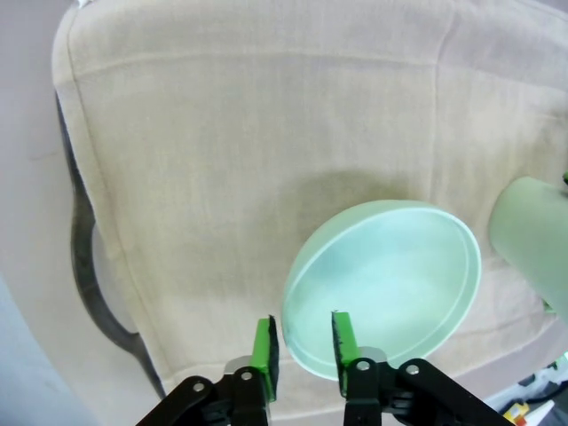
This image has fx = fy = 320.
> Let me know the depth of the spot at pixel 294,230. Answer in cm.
18.4 cm
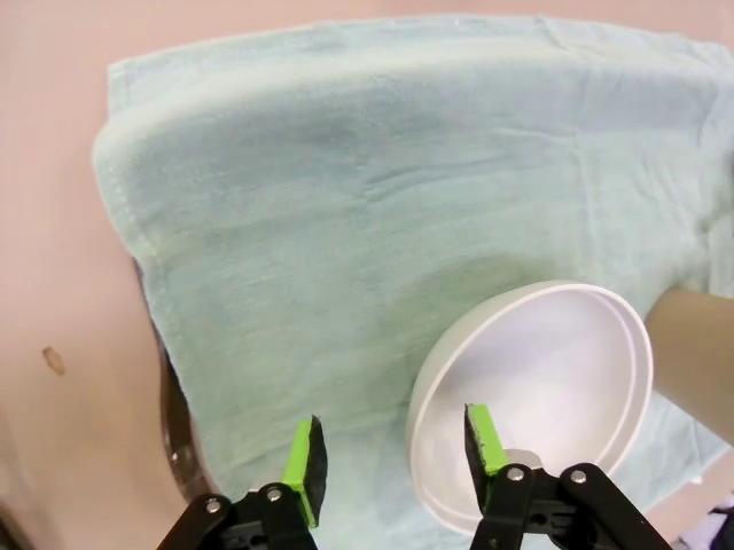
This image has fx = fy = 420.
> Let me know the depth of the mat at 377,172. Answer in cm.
16.7 cm
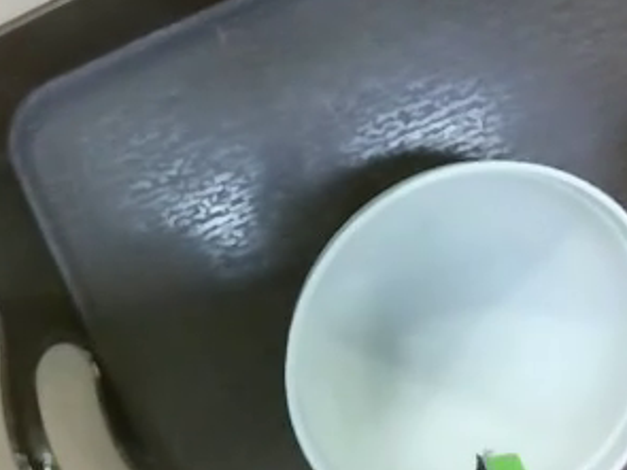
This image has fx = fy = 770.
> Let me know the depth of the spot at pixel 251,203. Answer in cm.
25.1 cm
